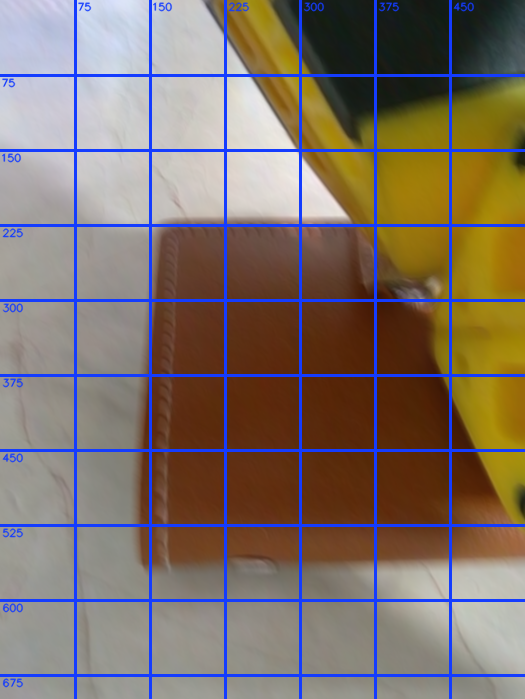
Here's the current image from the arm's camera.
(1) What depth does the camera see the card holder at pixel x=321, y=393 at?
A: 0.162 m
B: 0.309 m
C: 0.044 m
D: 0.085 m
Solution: D
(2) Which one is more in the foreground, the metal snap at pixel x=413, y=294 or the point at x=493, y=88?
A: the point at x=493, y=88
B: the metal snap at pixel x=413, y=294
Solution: A
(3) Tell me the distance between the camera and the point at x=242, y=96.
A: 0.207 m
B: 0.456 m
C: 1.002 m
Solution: A
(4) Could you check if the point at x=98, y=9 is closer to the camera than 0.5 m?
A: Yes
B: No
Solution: A
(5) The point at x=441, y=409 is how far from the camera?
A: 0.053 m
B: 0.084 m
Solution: B
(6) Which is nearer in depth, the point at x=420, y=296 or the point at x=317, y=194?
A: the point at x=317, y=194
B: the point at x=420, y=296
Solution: B
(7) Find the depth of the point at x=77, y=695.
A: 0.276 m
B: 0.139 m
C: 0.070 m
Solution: C
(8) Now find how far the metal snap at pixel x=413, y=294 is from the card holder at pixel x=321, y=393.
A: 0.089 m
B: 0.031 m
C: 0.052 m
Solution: B
